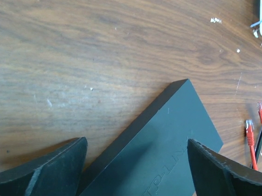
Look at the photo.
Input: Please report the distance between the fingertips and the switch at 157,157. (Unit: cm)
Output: Estimated at 3.1 centimetres.
